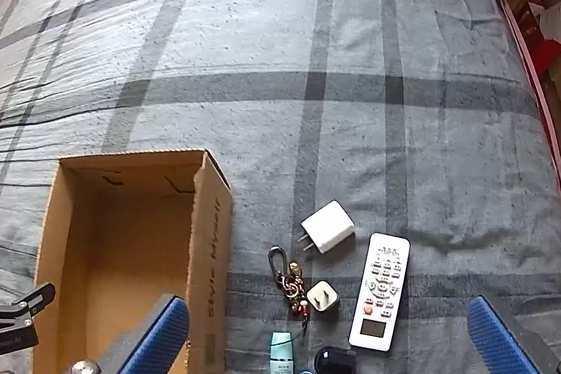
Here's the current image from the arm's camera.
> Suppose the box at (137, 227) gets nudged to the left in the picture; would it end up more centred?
no
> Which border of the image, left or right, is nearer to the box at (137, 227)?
left
